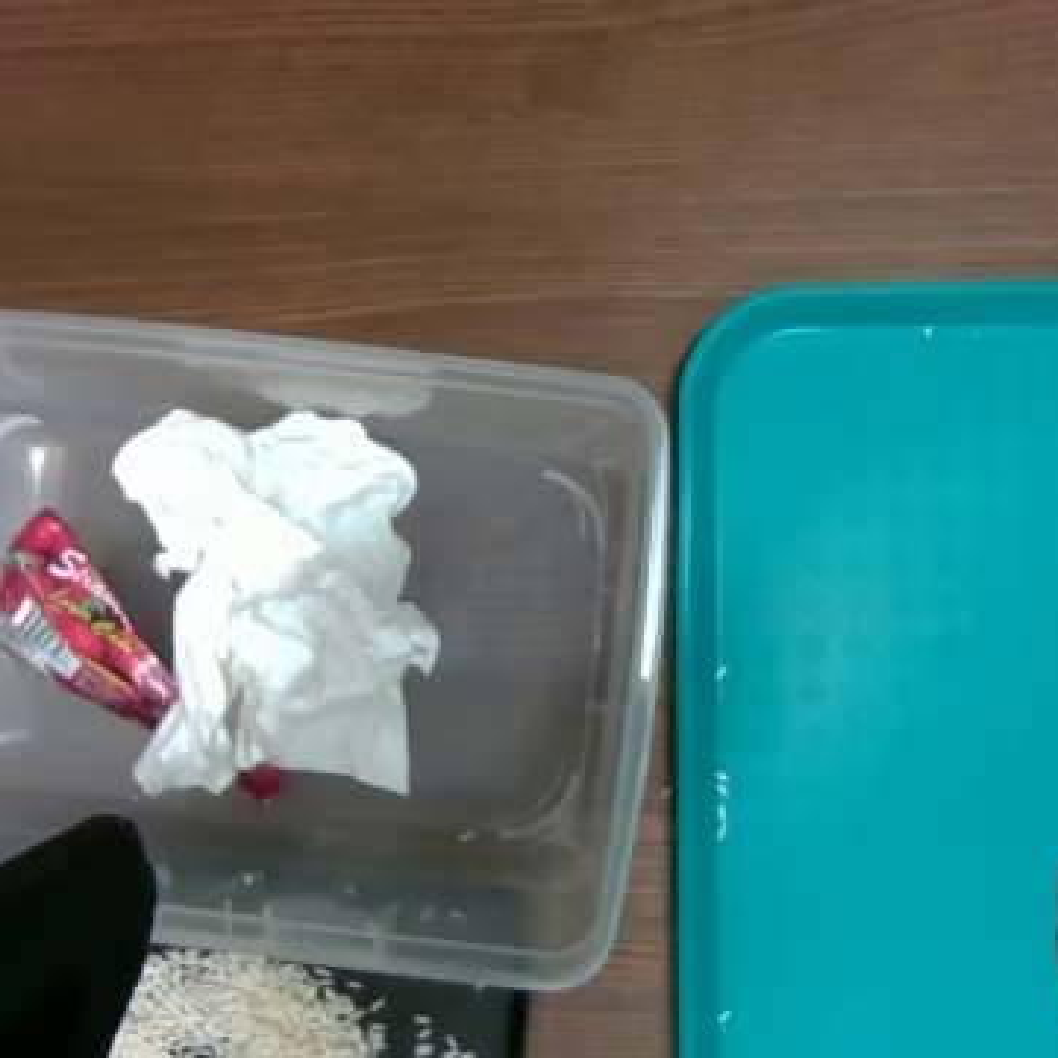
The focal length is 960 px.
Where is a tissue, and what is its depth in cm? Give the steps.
Location: (271, 501)
Endpoints: (265, 429), (291, 769)
Size in the image = sqrt((291 - 265)^2 + (769 - 429)^2) = 341 px
True size ≈ 12.7 cm
Depth = focal length * true size / size in the image = 960 * 12.7 / 341 = 35.8 cm
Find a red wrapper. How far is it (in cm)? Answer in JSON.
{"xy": [63, 633], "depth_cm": 35.3}
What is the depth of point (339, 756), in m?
0.362
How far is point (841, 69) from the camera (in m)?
0.409
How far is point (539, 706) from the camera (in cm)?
38.4
